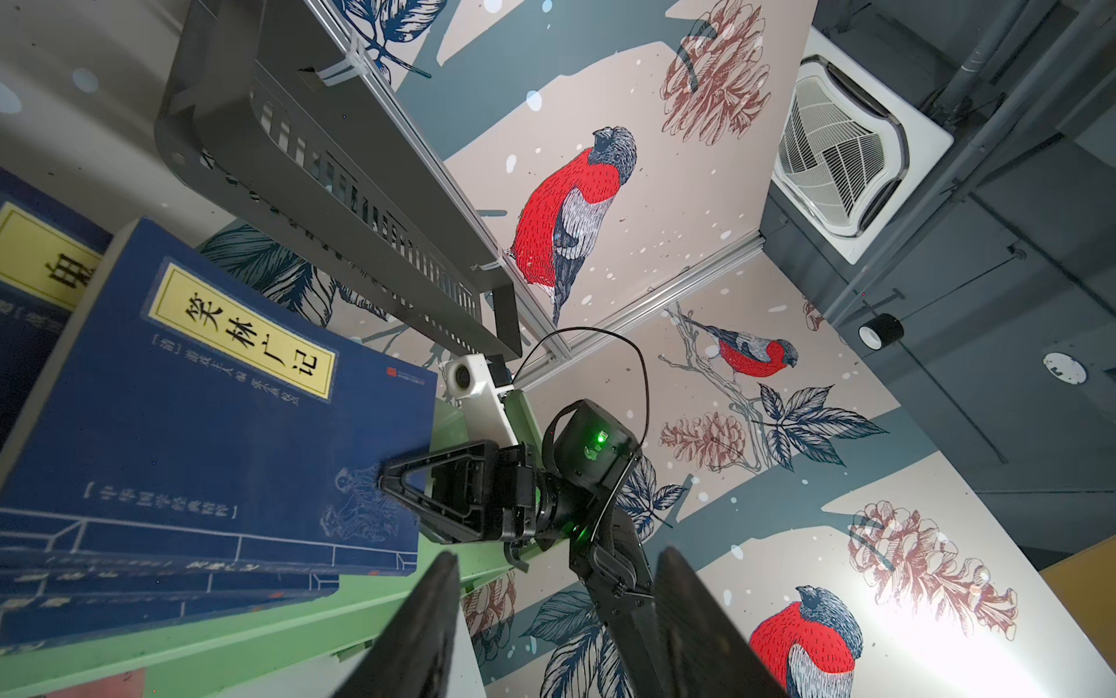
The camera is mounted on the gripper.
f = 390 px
To hide the angled navy book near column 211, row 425, which half of the photo should you cover, the left or right?
Answer:
Left.
If this photo were printed on thin paper, held up to a light and viewed from the back, on which side would the angled navy book be: left or right?
Answer:
Right.
